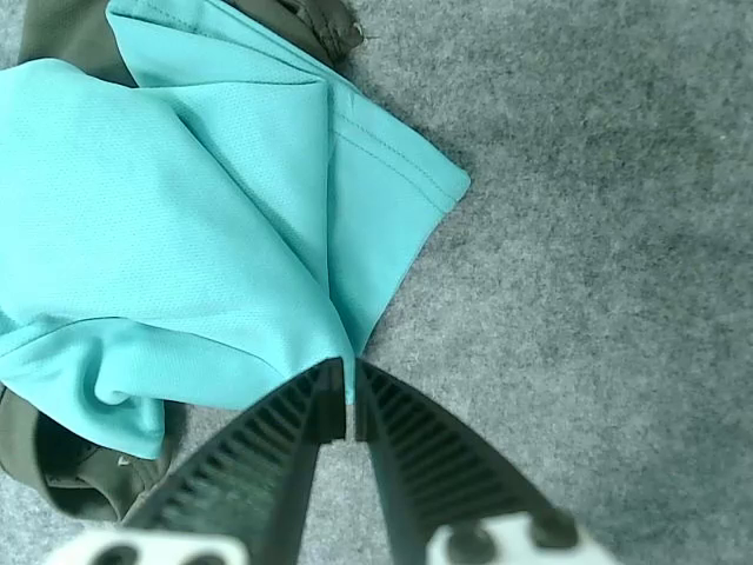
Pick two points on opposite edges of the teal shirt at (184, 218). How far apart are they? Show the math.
True size ≈ 13.6 cm
Edge pixels: (71, 428), (282, 40)
Apparent size = √((282 − 71)² + (428 − 40)²) = 442 px
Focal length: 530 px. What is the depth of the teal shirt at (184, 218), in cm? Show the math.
Distance = focal length × true size / apparent size = 530 × 13.6 / 442 = 16.3 cm
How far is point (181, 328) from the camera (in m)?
0.165
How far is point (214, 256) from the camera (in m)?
0.160
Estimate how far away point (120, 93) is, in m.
0.158
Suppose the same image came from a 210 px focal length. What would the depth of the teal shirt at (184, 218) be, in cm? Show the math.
Distance = focal length × true size / apparent size = 210 × 13.6 / 442 = 6.5 cm
